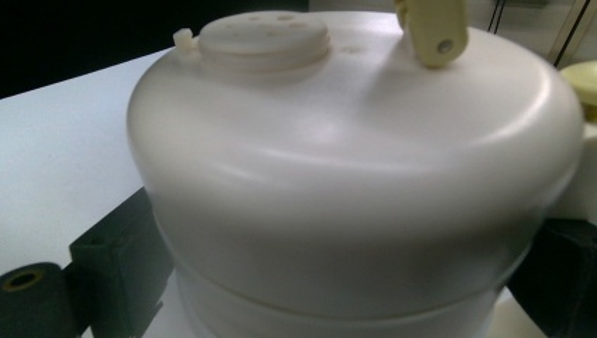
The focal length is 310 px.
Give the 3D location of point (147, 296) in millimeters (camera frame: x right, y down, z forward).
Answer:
(-33, 28, 66)

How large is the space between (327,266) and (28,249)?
7.78 inches

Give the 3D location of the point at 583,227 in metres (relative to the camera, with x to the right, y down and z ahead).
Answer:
(0.056, 0.012, 0.060)

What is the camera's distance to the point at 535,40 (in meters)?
1.034

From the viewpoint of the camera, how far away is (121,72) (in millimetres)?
371

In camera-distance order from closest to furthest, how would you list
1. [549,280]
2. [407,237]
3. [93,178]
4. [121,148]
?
[407,237], [549,280], [93,178], [121,148]

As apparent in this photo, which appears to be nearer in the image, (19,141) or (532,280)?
(532,280)

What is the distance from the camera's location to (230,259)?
0.048 meters

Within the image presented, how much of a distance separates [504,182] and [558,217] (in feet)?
0.107

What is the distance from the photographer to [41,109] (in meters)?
0.300

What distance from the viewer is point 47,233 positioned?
17.6cm

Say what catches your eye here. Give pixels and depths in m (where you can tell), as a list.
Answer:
- container (352,175): 0.042 m
- cream latch (432,27)

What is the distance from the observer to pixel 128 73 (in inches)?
14.35

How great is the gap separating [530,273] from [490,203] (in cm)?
3.9

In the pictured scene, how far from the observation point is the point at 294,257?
1.73 inches

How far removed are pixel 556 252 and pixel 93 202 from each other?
0.226 meters

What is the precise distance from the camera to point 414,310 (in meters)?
0.050

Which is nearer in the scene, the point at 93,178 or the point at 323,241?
the point at 323,241
